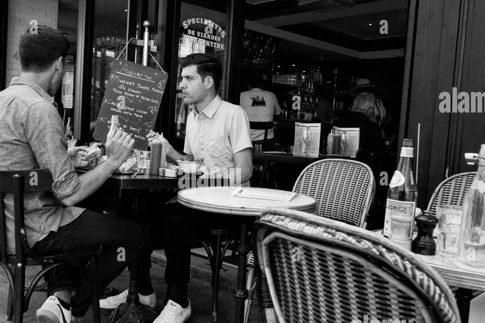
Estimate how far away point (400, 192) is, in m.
1.610
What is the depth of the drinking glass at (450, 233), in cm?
154.4
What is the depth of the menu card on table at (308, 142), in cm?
467.2
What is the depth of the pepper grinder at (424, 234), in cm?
150.4
